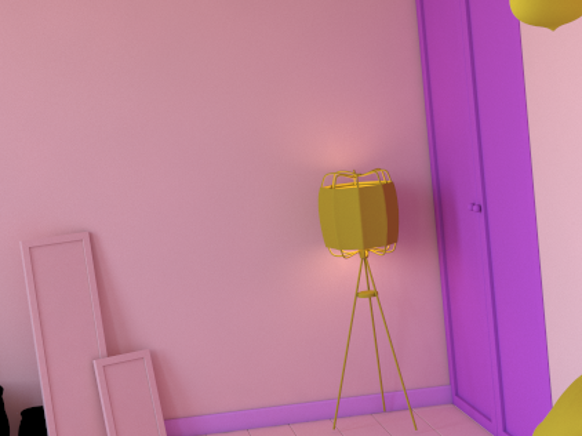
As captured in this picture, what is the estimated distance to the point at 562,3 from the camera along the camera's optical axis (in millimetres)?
1531

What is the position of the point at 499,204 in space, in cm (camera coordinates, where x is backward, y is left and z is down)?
(-630, -106, -7)

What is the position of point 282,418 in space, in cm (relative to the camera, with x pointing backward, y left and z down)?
(-735, 6, 119)

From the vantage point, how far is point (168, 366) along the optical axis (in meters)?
7.23

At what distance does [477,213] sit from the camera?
660cm

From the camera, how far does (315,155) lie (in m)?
7.27

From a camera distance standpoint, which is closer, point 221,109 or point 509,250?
point 509,250

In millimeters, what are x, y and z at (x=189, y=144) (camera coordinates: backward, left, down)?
(-7146, 596, -433)

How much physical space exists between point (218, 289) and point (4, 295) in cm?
125

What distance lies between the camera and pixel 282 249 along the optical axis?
23.9ft

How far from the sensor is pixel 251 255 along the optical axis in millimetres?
7259

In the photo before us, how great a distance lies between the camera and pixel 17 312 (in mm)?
7055

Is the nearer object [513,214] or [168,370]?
[513,214]

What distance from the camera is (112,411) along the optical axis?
697 cm

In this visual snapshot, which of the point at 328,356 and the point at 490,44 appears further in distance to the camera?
the point at 328,356

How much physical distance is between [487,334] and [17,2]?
10.6 feet

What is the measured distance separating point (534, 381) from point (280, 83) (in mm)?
2298

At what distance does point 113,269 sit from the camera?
7.13 metres

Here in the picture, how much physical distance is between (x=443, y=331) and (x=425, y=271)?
1.27 feet

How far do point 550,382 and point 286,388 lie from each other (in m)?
1.98

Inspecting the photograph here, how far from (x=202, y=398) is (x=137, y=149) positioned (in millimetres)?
1522
